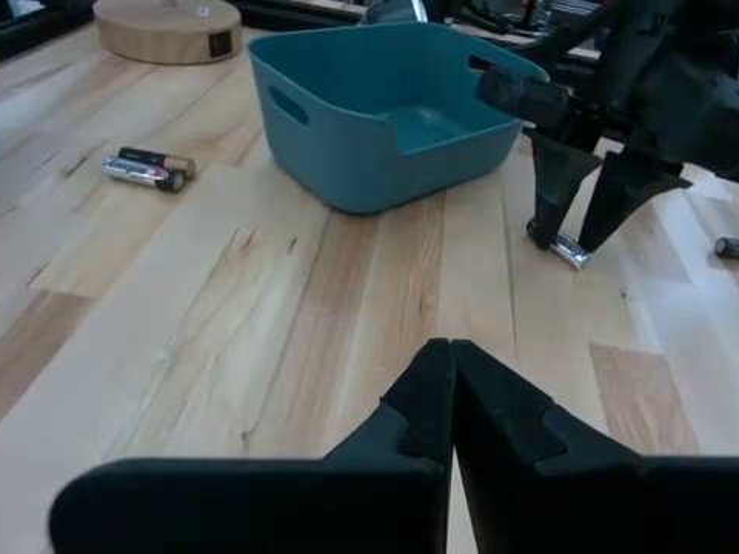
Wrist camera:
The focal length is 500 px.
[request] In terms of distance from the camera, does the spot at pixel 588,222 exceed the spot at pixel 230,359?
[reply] yep
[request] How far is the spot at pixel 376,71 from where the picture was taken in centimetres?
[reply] 43.0 cm
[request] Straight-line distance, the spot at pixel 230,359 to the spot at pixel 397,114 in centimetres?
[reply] 30.3 cm
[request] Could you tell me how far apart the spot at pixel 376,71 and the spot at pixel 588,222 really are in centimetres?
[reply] 22.2 cm
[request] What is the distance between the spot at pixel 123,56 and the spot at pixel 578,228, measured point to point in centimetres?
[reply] 45.1 cm
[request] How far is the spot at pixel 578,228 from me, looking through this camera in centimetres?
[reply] 36.3 cm
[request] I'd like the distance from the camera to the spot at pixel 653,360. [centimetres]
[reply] 26.9 cm
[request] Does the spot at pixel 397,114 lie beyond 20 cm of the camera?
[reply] yep
